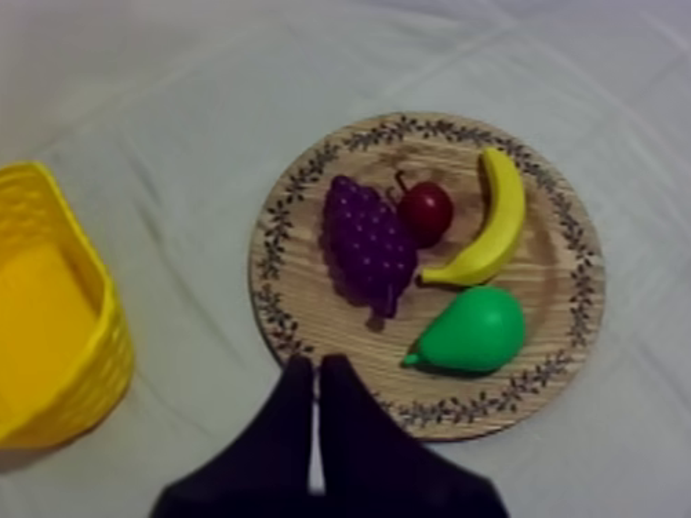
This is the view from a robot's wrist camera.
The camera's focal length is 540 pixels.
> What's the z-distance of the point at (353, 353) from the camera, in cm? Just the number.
43.6
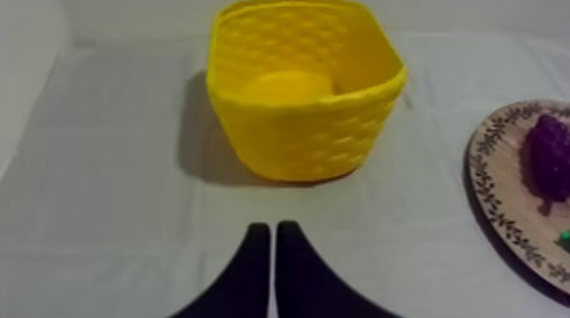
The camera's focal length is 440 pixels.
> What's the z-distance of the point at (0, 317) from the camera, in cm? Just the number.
32.5
